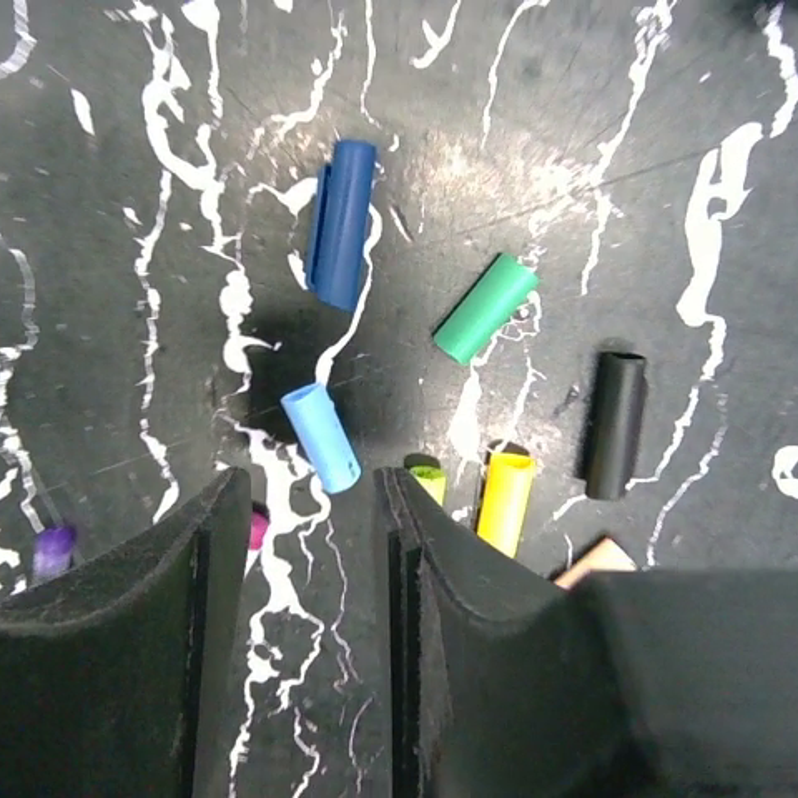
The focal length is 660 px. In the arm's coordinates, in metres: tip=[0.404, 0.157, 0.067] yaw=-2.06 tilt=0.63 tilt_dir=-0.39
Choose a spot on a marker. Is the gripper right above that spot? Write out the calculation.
Marker: at (346, 178)
Going straight down, the gripper lands at: (321, 434)
Offset right in the picture ≈ 0.006 m
Offset up in the picture ≈ 0.067 m
Picture right, in the arm's axes = (cos(yaw), sin(yaw)) = (cos(-2.06), sin(-2.06)) = (-0.470, -0.883)
Picture up, in the arm's axes = (-sin(yaw), cos(yaw)) = (0.883, -0.470)
Move = offset right × picture right + offset up × picture up = 0.006 × (-0.470, -0.883) + 0.067 × (0.883, -0.470) = (0.056, -0.037) m
Target = tip + move = (0.404, 0.157) + (0.056, -0.037) = (0.460, 0.120) m
Length of the move = √(0.056² + (-0.037)²) = 0.067 m
Lined up (within 0.02 m)? 0.067 ≥ 0.02, so no
